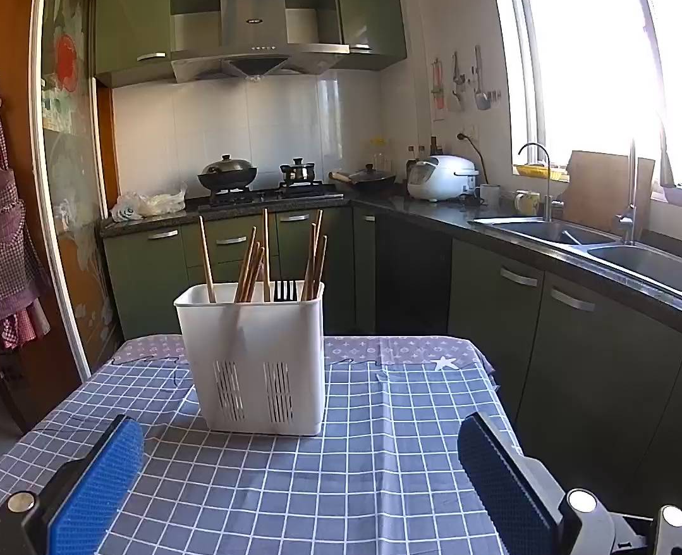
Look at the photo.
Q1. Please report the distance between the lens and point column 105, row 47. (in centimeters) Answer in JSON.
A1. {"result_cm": 148}

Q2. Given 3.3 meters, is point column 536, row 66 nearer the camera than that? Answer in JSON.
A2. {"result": true}

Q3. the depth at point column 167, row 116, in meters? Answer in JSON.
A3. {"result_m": 2.02}

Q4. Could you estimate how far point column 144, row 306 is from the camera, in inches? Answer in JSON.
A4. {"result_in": 70}

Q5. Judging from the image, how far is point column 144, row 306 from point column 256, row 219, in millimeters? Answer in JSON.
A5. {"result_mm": 715}

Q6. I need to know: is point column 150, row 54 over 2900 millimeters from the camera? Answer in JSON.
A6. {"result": false}

